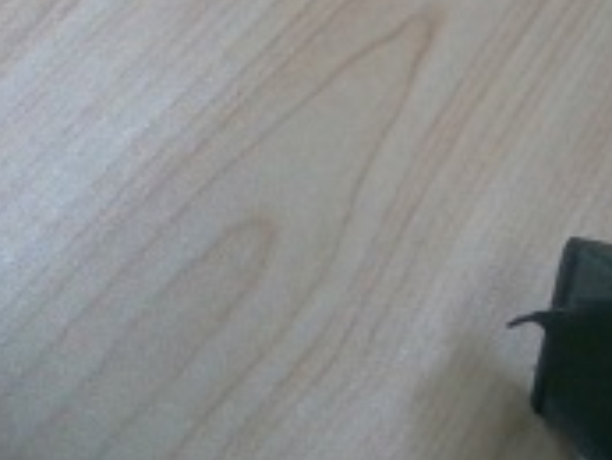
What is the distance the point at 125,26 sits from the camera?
12.5cm

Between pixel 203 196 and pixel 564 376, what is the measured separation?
5.3 cm

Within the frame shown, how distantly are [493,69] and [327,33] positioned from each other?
2.7 cm

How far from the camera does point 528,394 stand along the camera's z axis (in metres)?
0.11

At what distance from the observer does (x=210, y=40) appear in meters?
0.13

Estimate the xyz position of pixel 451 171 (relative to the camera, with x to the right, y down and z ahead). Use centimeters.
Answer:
(2.1, -0.8, 12.1)

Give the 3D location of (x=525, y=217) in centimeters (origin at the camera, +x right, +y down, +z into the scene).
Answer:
(3.1, -0.1, 11.9)

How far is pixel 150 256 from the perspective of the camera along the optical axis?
0.11 m

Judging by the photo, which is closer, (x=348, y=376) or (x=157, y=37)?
(x=348, y=376)

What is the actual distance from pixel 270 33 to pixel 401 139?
2.8 centimetres

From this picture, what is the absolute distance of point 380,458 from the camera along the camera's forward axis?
0.321 ft

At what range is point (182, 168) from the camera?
0.11 m

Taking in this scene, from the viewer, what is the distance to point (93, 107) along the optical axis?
0.12 meters

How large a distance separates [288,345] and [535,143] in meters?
0.05

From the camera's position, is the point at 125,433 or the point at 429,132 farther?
the point at 429,132

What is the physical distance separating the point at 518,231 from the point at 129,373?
5.9cm

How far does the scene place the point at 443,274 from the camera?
0.369ft

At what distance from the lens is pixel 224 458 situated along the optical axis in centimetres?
9.4

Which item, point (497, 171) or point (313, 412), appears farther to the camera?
point (497, 171)

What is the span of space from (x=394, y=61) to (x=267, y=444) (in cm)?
6.6

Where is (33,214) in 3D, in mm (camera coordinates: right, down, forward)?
(-39, -2, 106)
